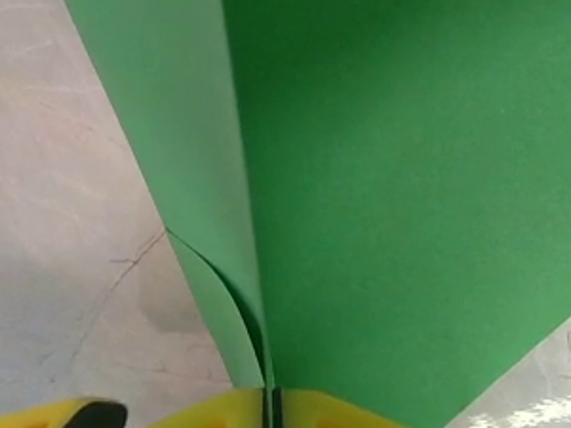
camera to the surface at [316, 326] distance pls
121 millimetres, roughly.
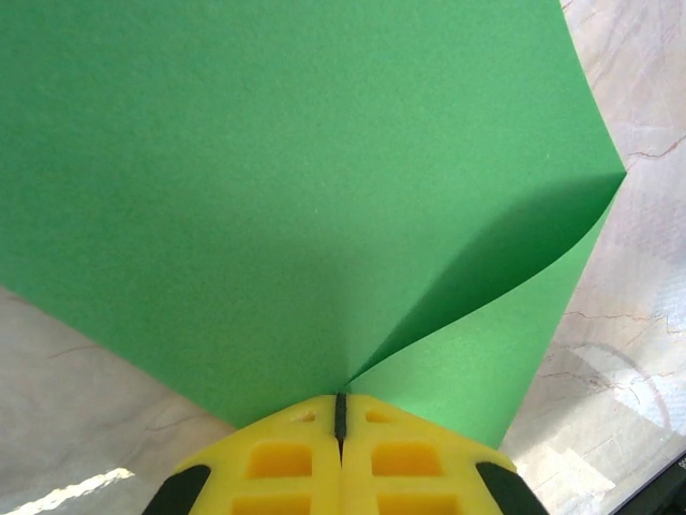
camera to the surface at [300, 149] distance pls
67 millimetres, roughly.
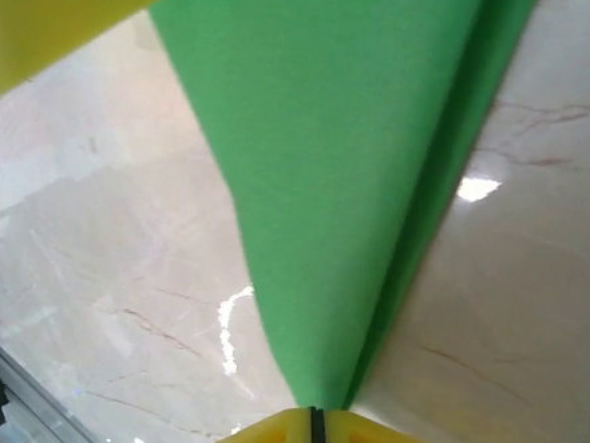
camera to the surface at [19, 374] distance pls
270 millimetres, roughly.
